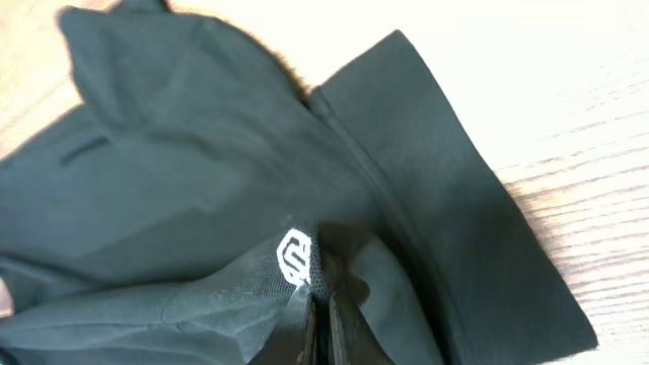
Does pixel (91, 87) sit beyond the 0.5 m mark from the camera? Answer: nope
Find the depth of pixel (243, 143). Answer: Pixel (243, 143) has a depth from the camera of 0.251 m.
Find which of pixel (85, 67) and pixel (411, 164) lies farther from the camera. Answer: Between pixel (85, 67) and pixel (411, 164), the more distant from the lens is pixel (85, 67).
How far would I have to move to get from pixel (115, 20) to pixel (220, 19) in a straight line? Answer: Straight-line distance, pixel (115, 20) to pixel (220, 19): 0.111 m.
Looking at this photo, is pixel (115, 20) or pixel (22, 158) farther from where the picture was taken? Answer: Of pixel (115, 20) and pixel (22, 158), the camera is farther from pixel (22, 158).
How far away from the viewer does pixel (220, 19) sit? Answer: The camera is separated from pixel (220, 19) by 0.241 m.
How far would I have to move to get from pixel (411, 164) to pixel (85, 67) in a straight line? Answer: The direct distance between pixel (411, 164) and pixel (85, 67) works out to 0.306 m.
